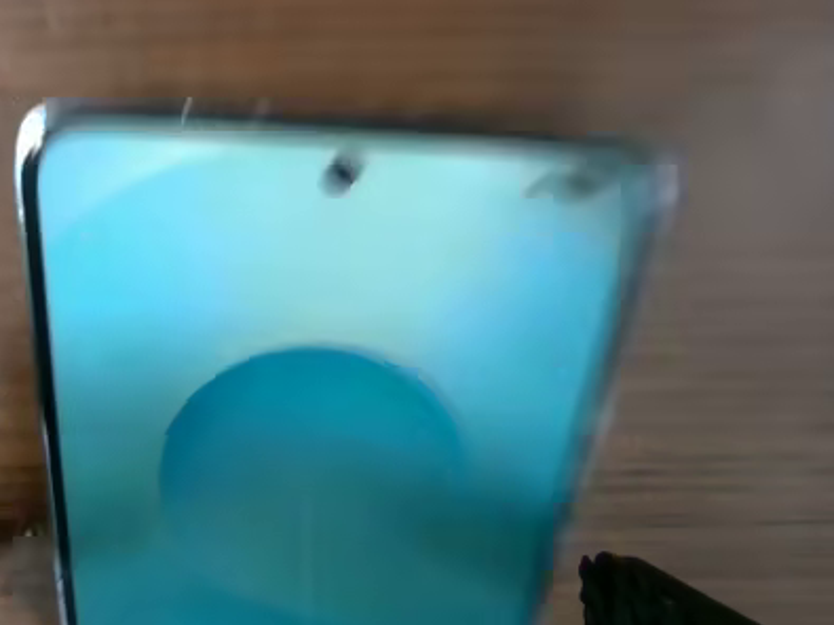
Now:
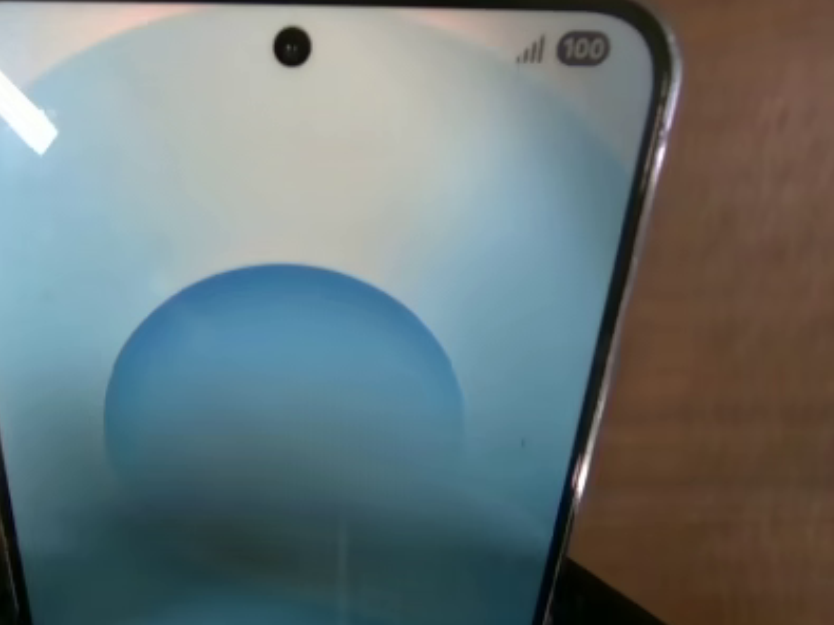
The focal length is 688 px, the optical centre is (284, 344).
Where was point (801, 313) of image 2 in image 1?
[765, 446]
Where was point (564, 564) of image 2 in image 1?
on the gripper
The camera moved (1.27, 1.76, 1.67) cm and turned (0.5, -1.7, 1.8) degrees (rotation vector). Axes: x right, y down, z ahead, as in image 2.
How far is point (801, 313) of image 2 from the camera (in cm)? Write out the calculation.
Same point in image 1: (765, 446)
Lens distortion: small
With the camera's turn undone = (765, 446) rotated by (-0.5, 1.7, -1.8) degrees = (800, 439)
Shift in y = 439 − 313 = 126 px
Pixels from centre = 439 − 344 = 95 px
Depth = (focal length × move down − pixels from centre × move ahead) / shift = (688 × 1.76 − 95 × 1.67) / 126 = (1210.88 − 158.65) / 126 = 1052.23 / 126 = 8.4 cm
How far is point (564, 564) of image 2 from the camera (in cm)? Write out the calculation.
Same point in image 1: it moves with the camera, so can't triangulate
Depth ≈ 8.8 cm
